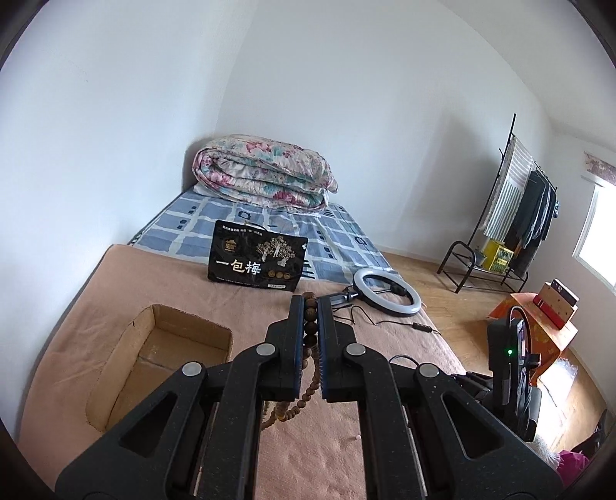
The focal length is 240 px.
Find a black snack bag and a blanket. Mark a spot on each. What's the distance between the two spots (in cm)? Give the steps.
Black snack bag: pixel (246, 255), depth ≈ 55.9 cm
Blanket: pixel (249, 169), depth ≈ 109.4 cm
Difference across the image ≈ 41.3 cm
Depth difference = 109.4 - 55.9 = 53.5 cm
Distance = √(difference across the image² + depth difference²) = √(41.3² + 53.5²) = 67.6 cm
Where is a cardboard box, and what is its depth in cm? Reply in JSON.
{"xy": [165, 337], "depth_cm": 35.3}
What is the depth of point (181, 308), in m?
0.440
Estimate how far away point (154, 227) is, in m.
0.701
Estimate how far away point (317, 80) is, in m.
1.338
